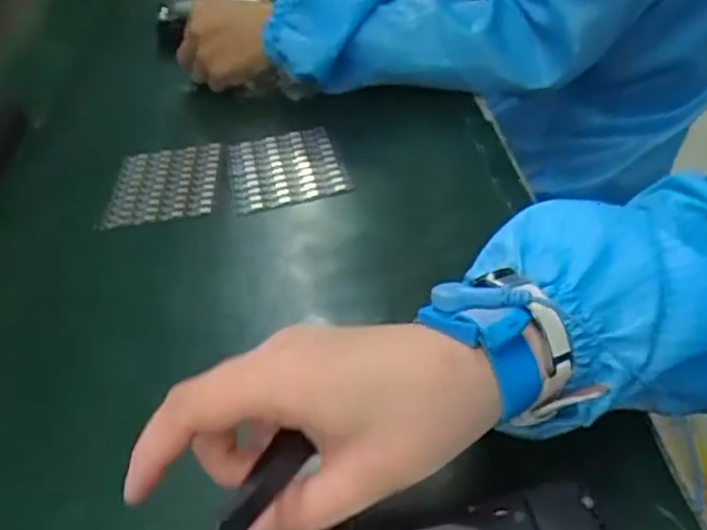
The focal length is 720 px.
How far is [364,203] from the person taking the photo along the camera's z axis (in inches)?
19.02

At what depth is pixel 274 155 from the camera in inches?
21.27

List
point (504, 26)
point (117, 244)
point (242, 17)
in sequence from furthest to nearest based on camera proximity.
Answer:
point (242, 17) > point (504, 26) > point (117, 244)

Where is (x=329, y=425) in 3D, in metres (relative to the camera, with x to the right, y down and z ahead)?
(-0.008, 0.053, 0.237)

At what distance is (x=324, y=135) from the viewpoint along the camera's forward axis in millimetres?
559

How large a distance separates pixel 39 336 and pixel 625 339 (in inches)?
12.35

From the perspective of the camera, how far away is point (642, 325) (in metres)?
0.275

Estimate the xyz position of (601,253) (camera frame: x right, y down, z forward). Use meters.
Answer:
(0.100, -0.005, 0.294)

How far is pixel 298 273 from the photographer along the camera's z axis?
1.432 ft

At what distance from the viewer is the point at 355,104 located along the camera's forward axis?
0.585 metres

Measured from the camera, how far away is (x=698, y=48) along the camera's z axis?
2.179 ft

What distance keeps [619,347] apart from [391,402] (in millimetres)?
95

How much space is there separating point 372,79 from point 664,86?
11.94 inches

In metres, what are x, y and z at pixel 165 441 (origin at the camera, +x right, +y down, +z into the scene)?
(-0.061, 0.057, 0.229)

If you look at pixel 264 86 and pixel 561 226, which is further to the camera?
pixel 264 86

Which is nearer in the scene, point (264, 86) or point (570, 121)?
point (264, 86)

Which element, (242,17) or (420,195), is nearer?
(420,195)

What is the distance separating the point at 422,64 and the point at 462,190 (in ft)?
0.406

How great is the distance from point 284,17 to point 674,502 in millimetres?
447

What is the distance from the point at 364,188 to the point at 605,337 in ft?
0.811

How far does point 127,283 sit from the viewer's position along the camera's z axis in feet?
1.410

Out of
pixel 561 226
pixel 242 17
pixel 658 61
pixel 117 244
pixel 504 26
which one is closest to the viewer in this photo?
pixel 561 226

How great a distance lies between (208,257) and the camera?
44.8 centimetres
